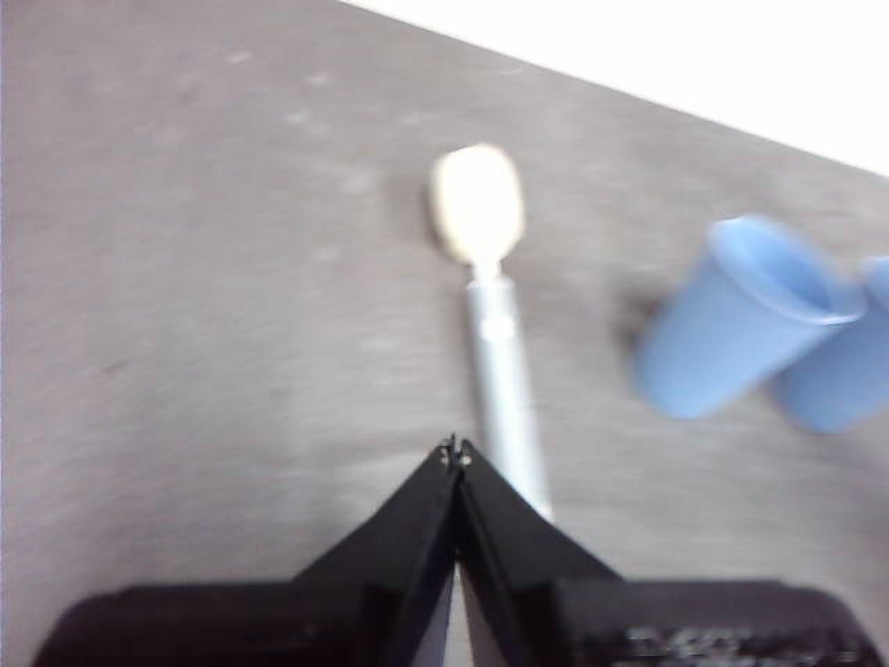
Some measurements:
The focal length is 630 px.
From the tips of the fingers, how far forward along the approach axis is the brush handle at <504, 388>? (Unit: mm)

186 millimetres more.

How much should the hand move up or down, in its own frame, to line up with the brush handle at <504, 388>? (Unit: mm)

You'd move 71 millimetres down.

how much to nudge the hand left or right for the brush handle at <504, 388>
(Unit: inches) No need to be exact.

Something like 1 inch to the right.

